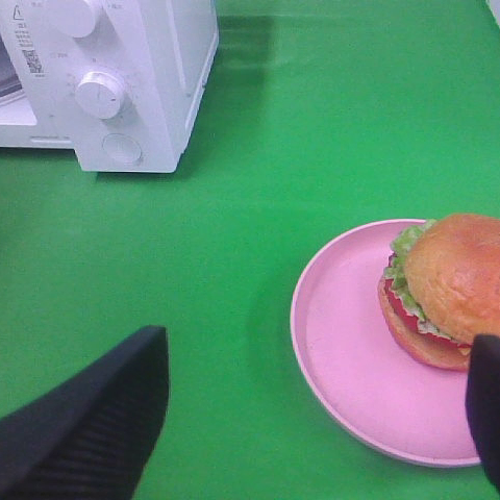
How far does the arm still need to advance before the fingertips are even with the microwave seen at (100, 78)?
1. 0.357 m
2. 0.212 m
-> 1
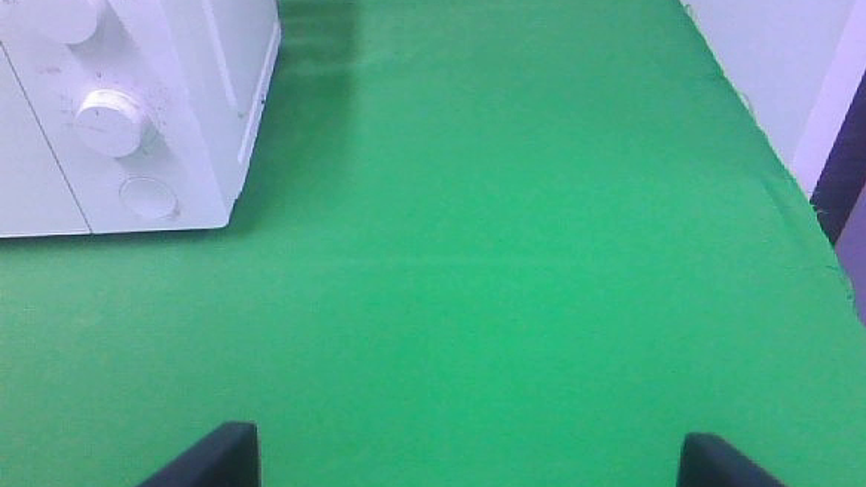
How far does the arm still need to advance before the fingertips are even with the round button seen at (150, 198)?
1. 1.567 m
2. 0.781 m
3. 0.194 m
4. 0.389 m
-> 4
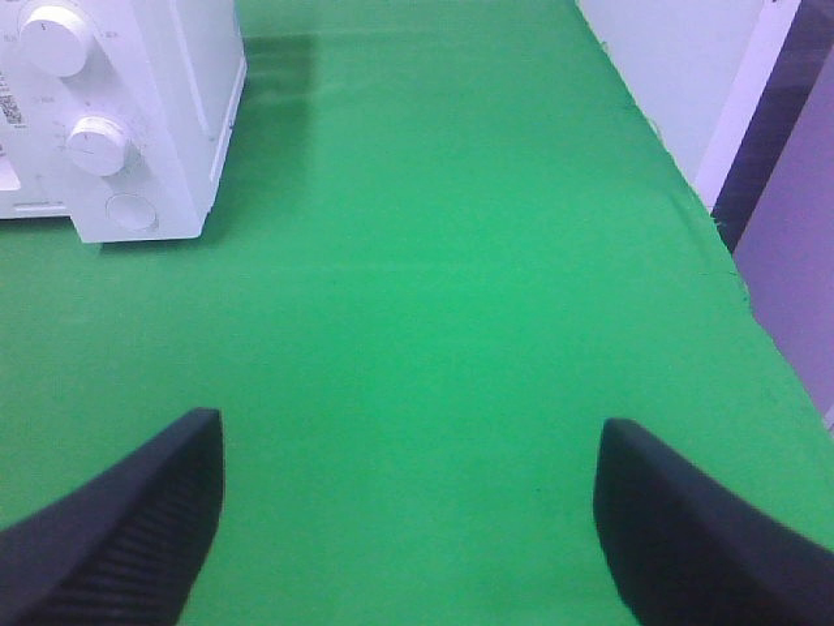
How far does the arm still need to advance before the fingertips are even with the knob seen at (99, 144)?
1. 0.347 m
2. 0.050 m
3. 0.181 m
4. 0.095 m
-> 1
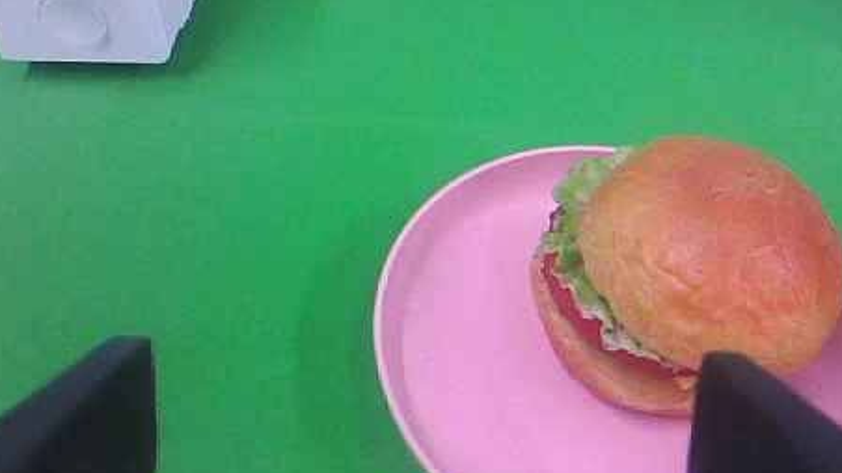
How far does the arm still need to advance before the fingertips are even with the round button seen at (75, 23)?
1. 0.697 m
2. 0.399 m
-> 2
